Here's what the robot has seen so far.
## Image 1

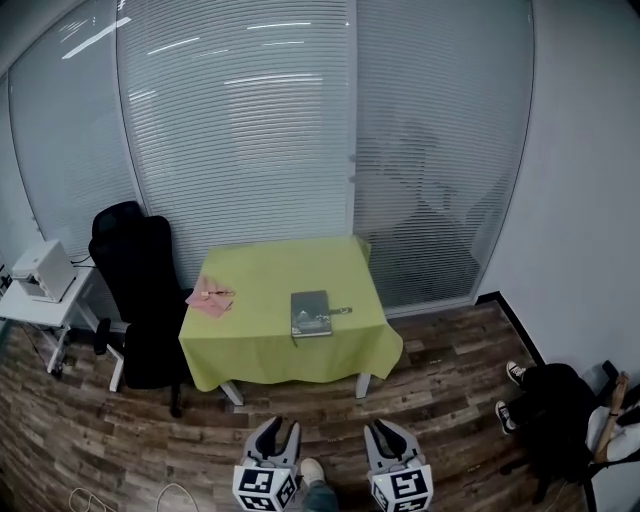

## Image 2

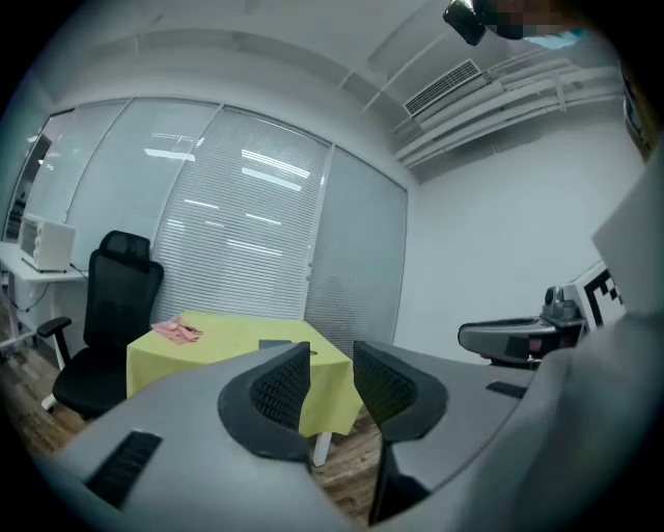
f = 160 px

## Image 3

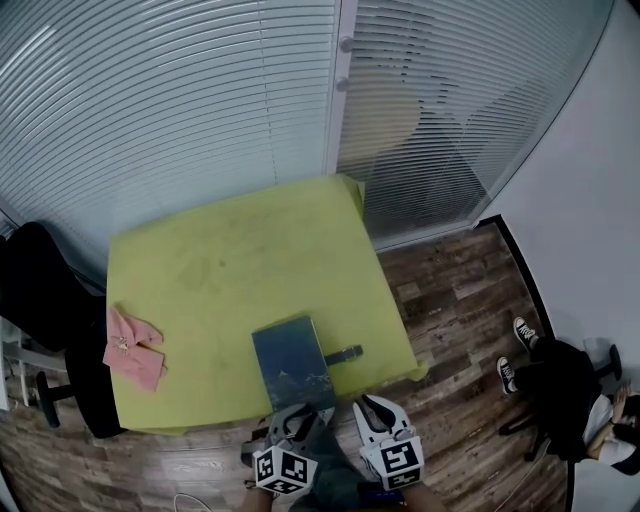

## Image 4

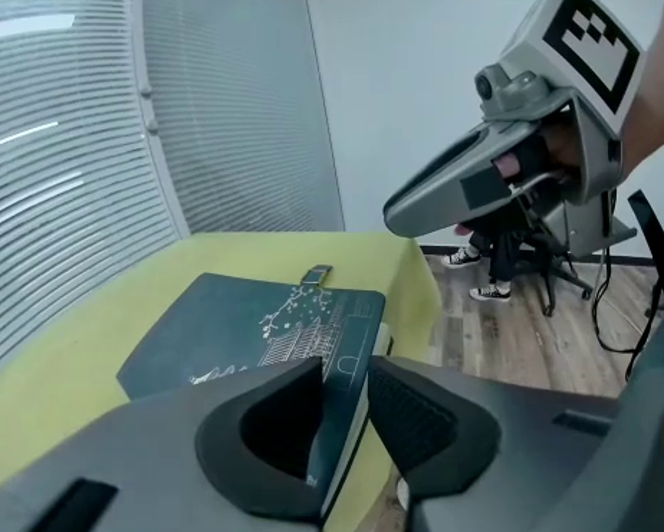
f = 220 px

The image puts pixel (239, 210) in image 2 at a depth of 3.0 feet.
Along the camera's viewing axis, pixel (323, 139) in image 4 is 4.0 feet out.
